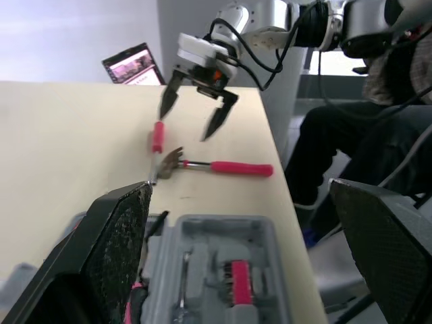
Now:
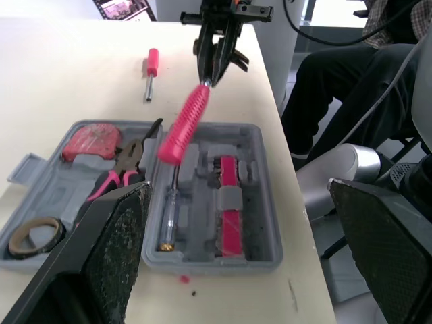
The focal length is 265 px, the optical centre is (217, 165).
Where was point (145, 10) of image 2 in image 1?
[152, 68]
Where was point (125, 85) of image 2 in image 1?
[129, 161]
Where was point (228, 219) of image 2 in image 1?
out of view
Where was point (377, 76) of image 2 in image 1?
[383, 136]
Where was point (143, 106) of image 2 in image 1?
hidden
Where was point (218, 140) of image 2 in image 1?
[228, 235]
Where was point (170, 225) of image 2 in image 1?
out of view
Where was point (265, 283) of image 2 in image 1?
out of view
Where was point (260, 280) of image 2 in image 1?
out of view
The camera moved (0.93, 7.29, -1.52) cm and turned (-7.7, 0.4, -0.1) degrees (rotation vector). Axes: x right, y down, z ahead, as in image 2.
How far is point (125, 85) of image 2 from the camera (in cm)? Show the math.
In image 1: (129, 161)
Lens distortion: small
With the camera's turn undone = (129, 161) rotated by (7.7, -0.4, 0.1) degrees = (126, 125)
Parallax in y = 125 − 85 = 40 px
Pixels from centre = 125 − 165 = -40 px
Depth = (focal length × move down − pixels from centre × move ahead) / parallax = (265 × 7.29 − (-40) × (-1.52)) / 40 = (1931.85 − 60.8) / 40 = 1871.05 / 40 = 46.8 cm
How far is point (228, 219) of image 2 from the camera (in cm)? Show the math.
In image 1: out of view, so can't triangulate
Estimated depth ≈ 24.6 cm
